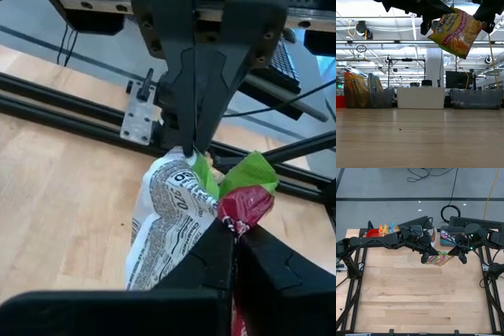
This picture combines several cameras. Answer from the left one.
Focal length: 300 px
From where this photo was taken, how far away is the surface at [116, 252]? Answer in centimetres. 39.1 cm from the camera.
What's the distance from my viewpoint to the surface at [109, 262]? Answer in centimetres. Maybe 37.9 cm.
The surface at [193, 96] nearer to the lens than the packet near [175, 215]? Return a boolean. false
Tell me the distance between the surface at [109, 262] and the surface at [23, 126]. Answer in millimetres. About 257 mm, straight-line.
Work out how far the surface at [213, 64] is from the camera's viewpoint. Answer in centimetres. About 14.9 cm.
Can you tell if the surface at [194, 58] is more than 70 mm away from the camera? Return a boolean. true
